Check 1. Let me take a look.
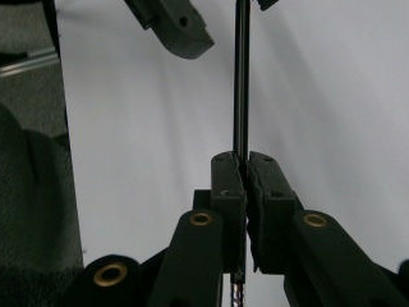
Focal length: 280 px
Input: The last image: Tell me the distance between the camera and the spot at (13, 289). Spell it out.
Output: Nineteen centimetres
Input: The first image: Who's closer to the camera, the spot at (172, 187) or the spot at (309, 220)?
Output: The spot at (309, 220)
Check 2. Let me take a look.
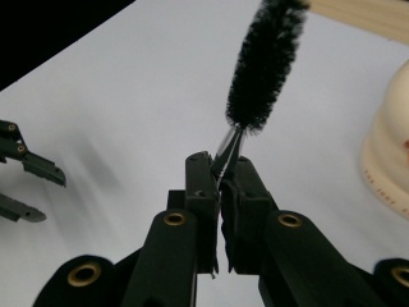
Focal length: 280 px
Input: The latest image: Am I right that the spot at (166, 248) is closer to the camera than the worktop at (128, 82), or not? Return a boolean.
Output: True
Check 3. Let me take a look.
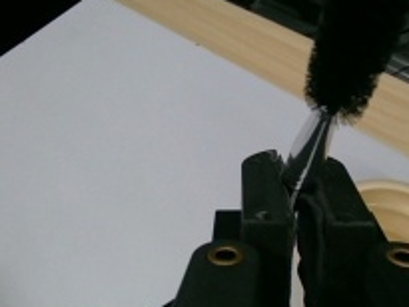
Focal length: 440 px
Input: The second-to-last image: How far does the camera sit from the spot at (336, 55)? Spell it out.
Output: Thirty-two centimetres
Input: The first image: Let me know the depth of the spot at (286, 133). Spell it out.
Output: Twenty-one centimetres
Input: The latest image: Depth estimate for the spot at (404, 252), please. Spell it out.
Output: Seven centimetres
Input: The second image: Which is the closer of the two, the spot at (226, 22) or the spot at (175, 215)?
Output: The spot at (175, 215)
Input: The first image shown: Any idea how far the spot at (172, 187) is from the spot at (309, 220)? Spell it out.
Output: Fourteen centimetres
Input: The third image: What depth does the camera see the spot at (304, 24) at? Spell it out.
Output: One hundred forty-seven centimetres
